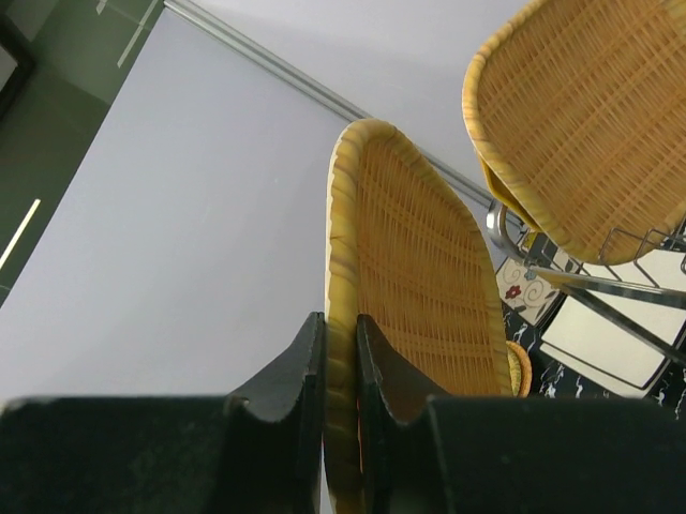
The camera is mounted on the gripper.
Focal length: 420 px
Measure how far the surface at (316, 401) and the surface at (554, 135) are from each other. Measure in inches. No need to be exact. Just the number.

11

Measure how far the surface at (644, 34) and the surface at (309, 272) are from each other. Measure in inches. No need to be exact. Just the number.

29

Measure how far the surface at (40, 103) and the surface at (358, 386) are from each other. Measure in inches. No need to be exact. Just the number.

105

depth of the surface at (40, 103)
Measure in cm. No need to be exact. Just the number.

211

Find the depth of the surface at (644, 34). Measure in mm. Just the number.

301

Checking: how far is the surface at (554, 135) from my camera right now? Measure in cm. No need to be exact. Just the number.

30

